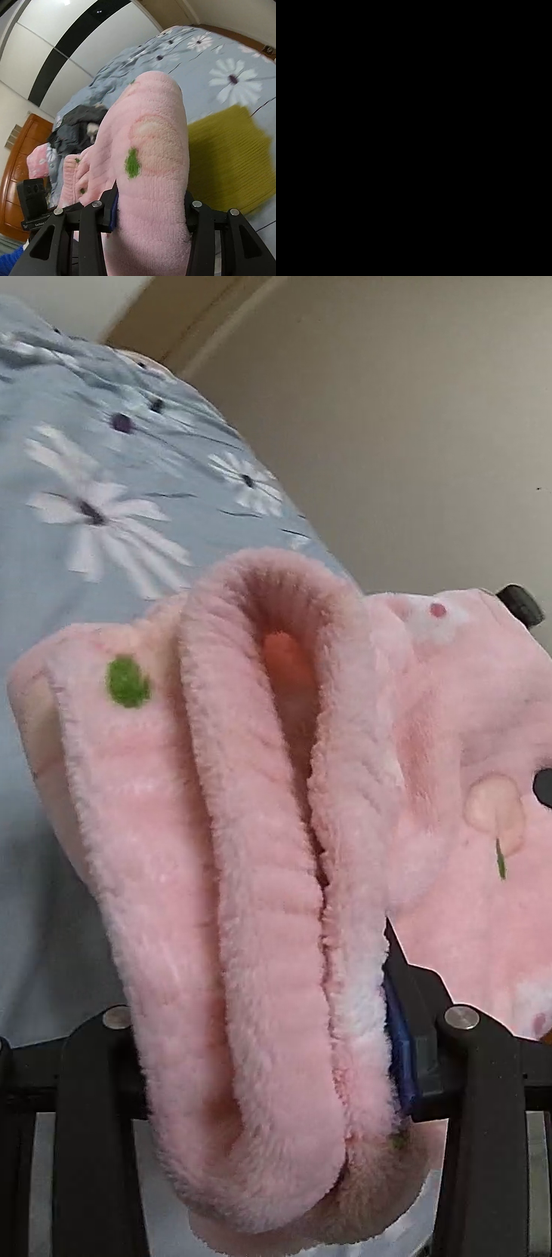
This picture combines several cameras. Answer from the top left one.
Which lies at a shorter distance from the camera: the folded yellow-green knit at (230, 159) or point (60, 116)? Format: JSON
=> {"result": "folded yellow-green knit at (230, 159)"}
Would you say point (35, 109) or point (167, 168) is farther from the camera? Format: JSON
=> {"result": "point (35, 109)"}
Along the viewing direction, how far away is point (169, 113)? (Unit: centimetres) No need to be exact. Format: JSON
=> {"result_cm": 10}
How far is point (142, 162) from me, looking through this camera? (Unit: centimetres) No need to be exact. Format: JSON
=> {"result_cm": 8}
